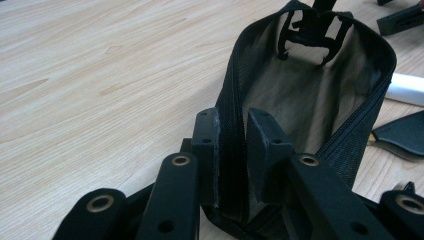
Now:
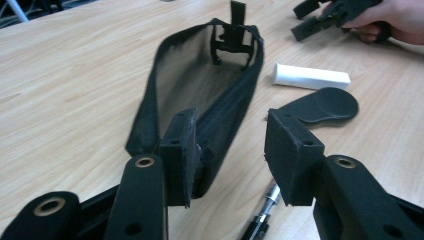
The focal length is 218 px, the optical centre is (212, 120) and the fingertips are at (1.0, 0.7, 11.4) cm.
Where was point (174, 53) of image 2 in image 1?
[251, 48]
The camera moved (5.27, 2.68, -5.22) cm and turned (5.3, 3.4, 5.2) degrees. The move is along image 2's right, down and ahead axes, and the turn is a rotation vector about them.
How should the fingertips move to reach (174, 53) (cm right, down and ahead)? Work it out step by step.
Match in image 1: (251, 48)
Lens distortion: small
Corrected for the turn = (251, 48) rotated by (-5.3, -3.4, -5.2) degrees = (231, 68)
Disparity in x = 231 - 174 = 57 px
Pixels from centre = 231 - 212 = 19 px
Depth = (focal length * move right - pixels from centre * move ahead) / disparity = (218 * 5.27 - 19 * (-5.22)) / 57 = (1148.86 - (-99.18)) / 57 = 1248.04 / 57 = 21.9 cm
Right of the camera = (x - centre x) * depth / focal length = (174 - 212) * 21.9 / 218 = -3.8 cm
Down from the camera = (y - centre y) * depth / focal length = (53 - 120) * 21.9 / 218 = -6.7 cm
Offset = (right, down, depth) - fingertips = (-3.8, -6.7, 21.9) - (1.0, 0.7, 11.4) = (-4.8, -7.4, 10.5) cm
If I closed now, would that point be between the fingertips? no
